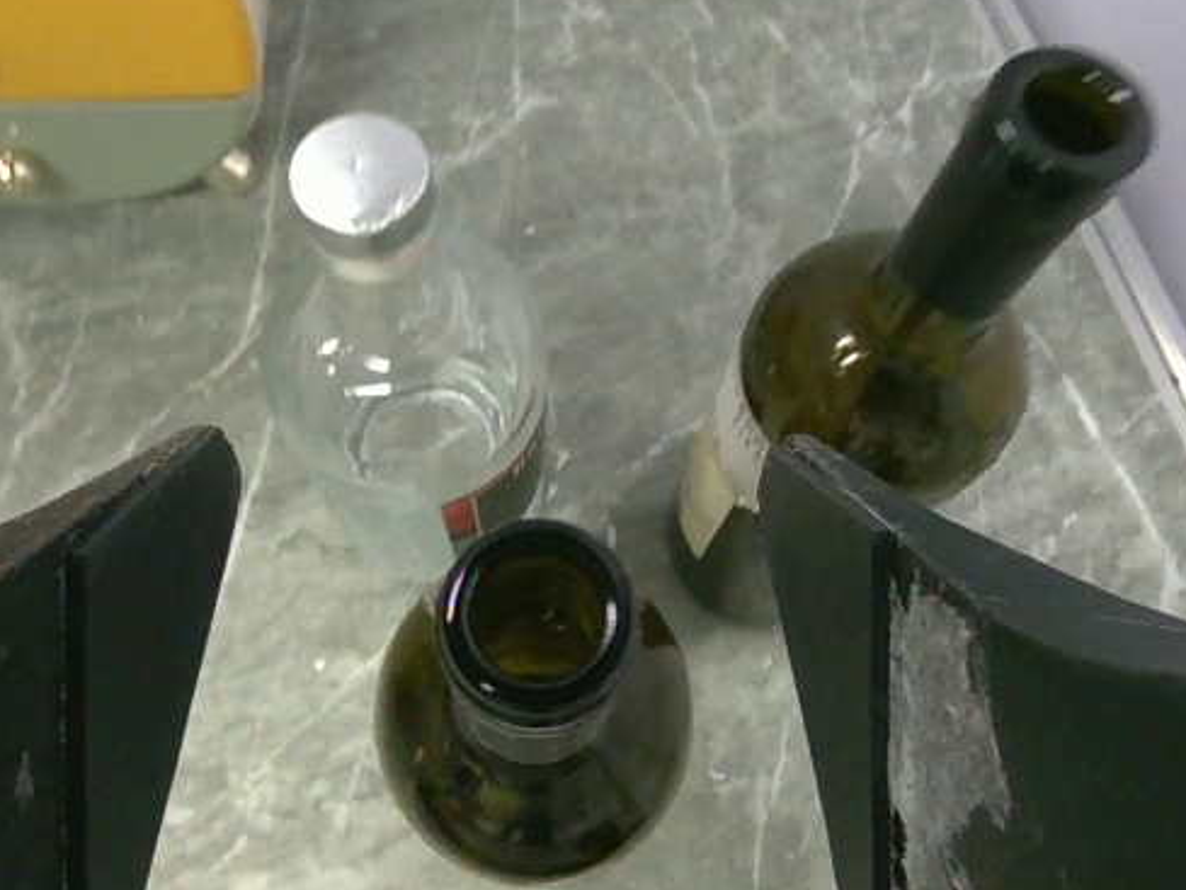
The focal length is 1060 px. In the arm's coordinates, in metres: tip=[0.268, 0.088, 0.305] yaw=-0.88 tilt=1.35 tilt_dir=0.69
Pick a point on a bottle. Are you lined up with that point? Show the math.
Bottle: pixel (879, 360)
Where the gripper would land if lowered straight down: (529, 728)
Offset right in the picture ≈ 0.085 m
Offset up in the picture ≈ 0.056 m
Picture right, in the arm's axes = (cos(yaw), sin(yaw)) = (cos(-0.88), sin(-0.88)) = (0.637, -0.771)
Picture up, in the arm's axes = (-sin(yaw), cos(yaw)) = (0.771, 0.637)
Move = offset right · picture right + offset up · picture up = 0.085 · (0.637, -0.771) + 0.056 · (0.771, 0.637) = (0.097, -0.030) m
Goal = tip + move = (0.268, 0.088) + (0.097, -0.030) = (0.365, 0.058) m
Distance to move = √(0.097² + (-0.030)²) = 0.102 m
Lined up (within 0.02 m)? 0.102 ≥ 0.02, so no
